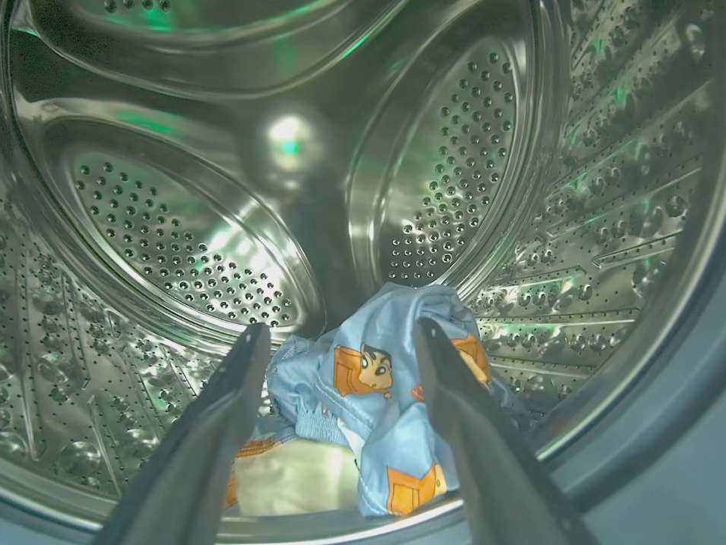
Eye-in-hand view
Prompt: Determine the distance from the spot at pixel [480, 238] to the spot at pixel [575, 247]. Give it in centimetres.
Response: 10.6 centimetres

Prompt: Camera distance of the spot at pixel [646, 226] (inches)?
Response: 10.1 inches

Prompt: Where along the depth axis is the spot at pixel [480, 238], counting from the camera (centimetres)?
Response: 40.9 centimetres

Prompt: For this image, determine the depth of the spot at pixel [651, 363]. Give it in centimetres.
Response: 15.0 centimetres

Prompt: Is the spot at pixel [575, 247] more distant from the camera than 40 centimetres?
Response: no

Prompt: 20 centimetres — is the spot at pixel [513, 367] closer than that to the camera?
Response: no

